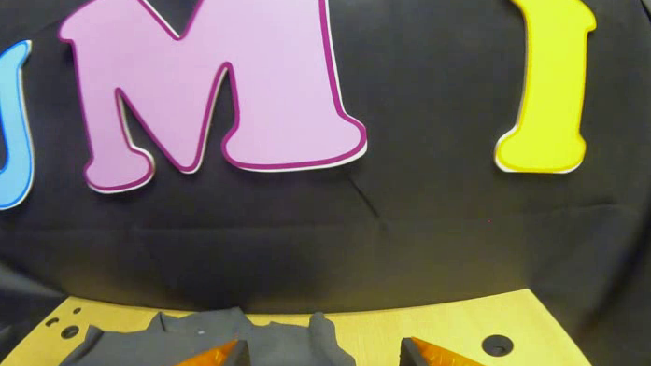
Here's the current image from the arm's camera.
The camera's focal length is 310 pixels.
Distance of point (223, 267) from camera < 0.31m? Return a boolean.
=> False
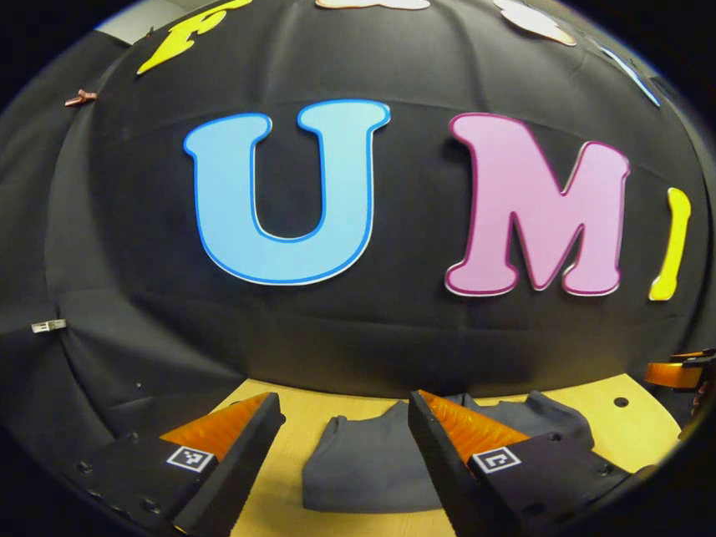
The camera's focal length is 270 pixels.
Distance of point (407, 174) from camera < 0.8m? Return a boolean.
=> True
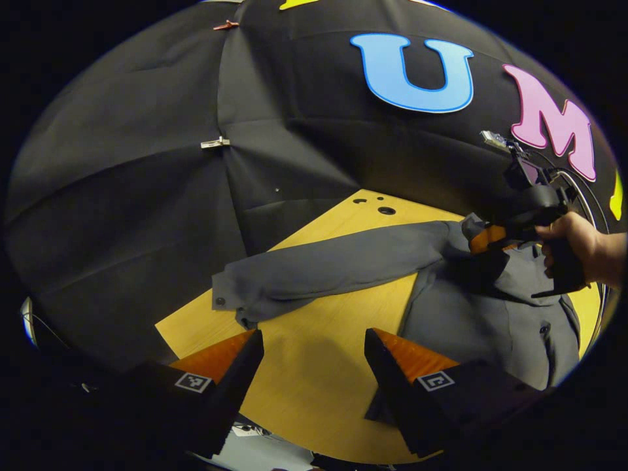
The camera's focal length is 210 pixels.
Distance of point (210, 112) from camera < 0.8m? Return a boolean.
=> True
